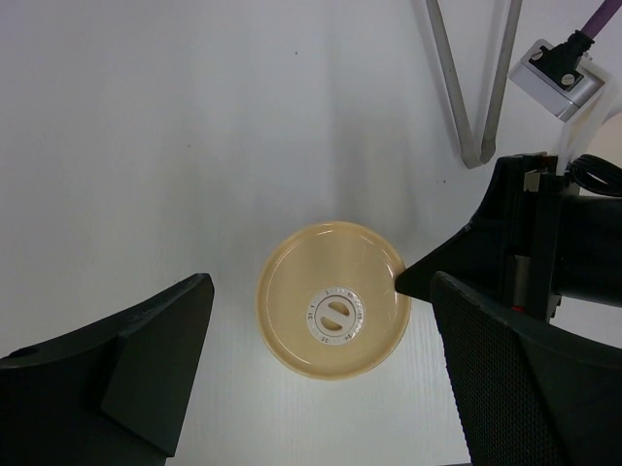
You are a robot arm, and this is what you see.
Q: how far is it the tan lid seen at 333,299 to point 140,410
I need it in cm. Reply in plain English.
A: My estimate is 19.1 centimetres.
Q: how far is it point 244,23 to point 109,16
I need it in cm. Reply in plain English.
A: My estimate is 12.3 centimetres.
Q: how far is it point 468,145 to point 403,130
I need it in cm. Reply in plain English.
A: My estimate is 6.6 centimetres.
